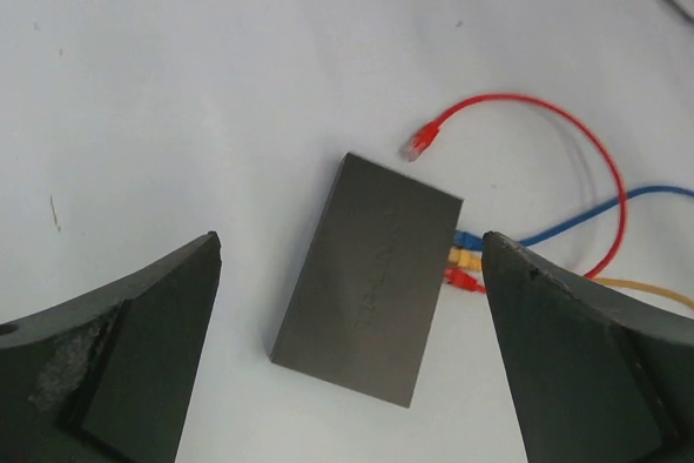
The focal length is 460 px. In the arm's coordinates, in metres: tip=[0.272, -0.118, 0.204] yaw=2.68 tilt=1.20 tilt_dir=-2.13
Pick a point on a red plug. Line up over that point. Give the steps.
Red plug: pixel (425, 136)
Spot straight below the gripper: (292, 290)
Gap right in the image ≈ 0.107 m
Gap up in the image ≈ 0.128 m
Image right, in the arm's axes = (cos(yaw), sin(yaw)) = (cos(2.68), sin(2.68)) = (-0.895, 0.445)
Image up, in the arm's axes = (-sin(yaw), cos(yaw)) = (-0.445, -0.895)
Move = gap right * image right + gap up * image up = 0.107 * (-0.895, 0.445) + 0.128 * (-0.445, -0.895) = (-0.153, -0.067) m
Target = tip + move = (0.272, -0.118) + (-0.153, -0.067) = (0.119, -0.185) m
Distance to move = sqrt((-0.153)^2 + (-0.067)^2) = 0.167 m
Lined up already (within 0.02 m)? 0.167 >= 0.02, so no
